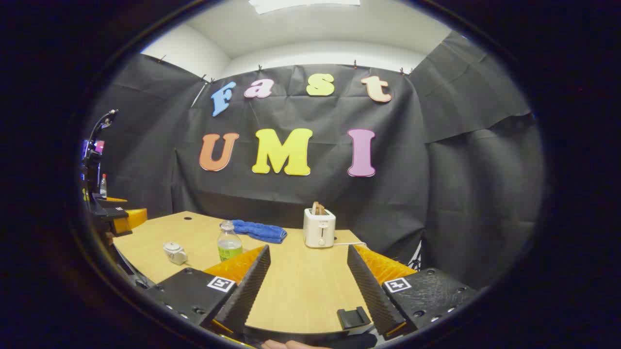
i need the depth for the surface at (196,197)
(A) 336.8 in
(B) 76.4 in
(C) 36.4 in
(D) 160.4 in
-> (C)
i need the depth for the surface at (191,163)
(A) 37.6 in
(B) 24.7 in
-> (A)
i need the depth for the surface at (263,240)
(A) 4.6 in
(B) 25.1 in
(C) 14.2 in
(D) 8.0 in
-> (B)
